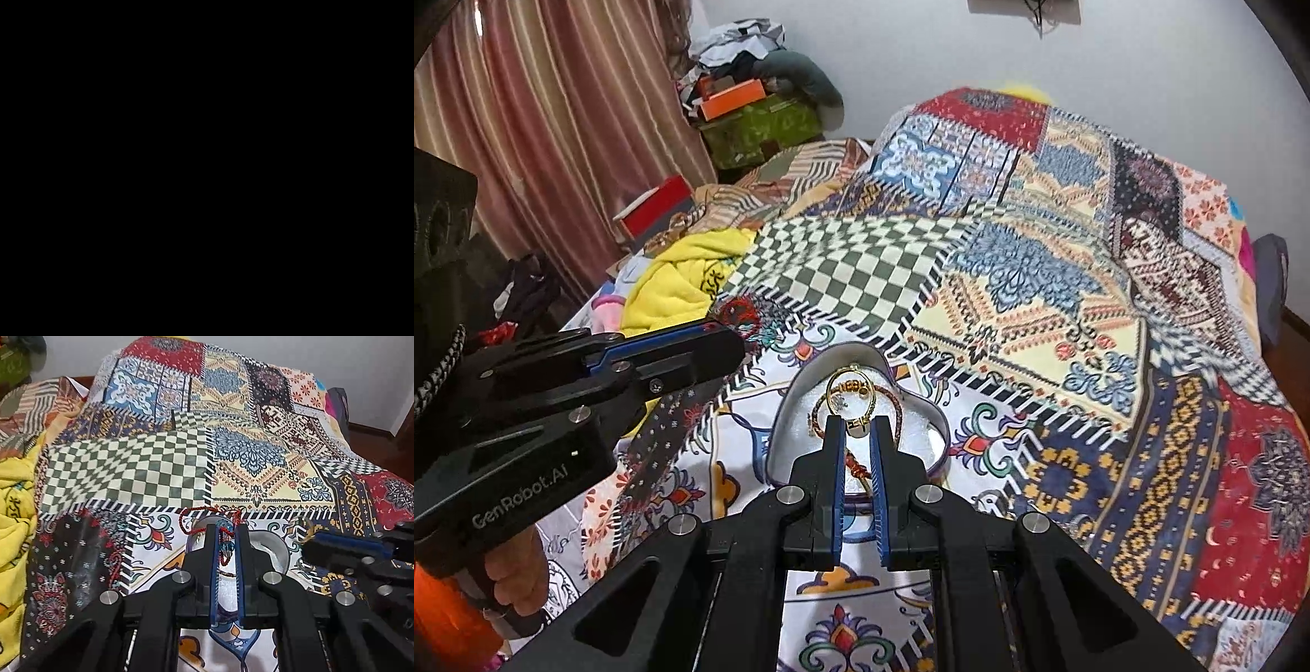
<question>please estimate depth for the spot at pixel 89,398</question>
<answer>0.479m</answer>
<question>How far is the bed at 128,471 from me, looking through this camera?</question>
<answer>0.268m</answer>
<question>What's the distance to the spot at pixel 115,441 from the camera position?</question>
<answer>0.321m</answer>
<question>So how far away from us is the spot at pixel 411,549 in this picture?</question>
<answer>0.111m</answer>
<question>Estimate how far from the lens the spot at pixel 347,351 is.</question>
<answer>1.160m</answer>
